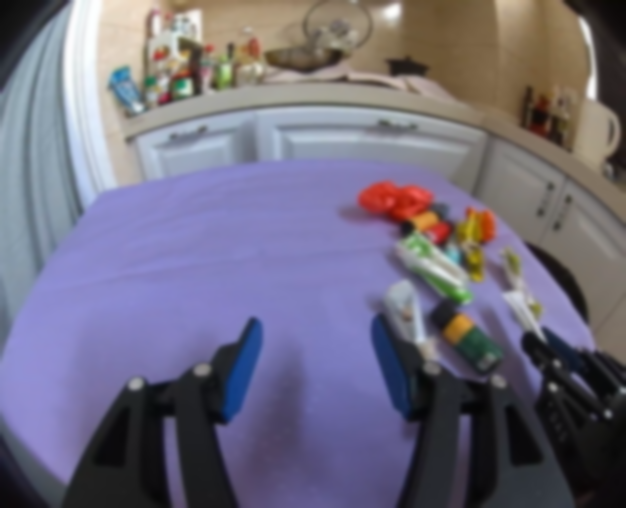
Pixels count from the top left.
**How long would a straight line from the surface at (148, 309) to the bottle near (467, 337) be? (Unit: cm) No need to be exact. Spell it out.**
Twenty-six centimetres.

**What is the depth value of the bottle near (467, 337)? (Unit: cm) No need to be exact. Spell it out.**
Fourteen centimetres.

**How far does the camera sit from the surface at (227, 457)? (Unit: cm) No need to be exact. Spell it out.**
Ten centimetres.

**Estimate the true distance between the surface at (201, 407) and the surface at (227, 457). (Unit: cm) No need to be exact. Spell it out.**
Eight centimetres.

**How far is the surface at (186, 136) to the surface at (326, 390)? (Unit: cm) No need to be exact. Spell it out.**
Seventy-two centimetres.

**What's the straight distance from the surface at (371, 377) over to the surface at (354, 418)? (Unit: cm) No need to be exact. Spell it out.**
Three centimetres.

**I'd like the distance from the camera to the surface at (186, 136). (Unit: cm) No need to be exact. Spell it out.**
Fifty-five centimetres.

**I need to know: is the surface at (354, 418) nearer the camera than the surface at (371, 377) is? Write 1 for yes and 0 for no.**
1

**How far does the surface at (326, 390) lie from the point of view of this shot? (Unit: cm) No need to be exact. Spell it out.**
Fourteen centimetres.

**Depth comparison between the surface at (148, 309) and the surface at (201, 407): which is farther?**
The surface at (148, 309).

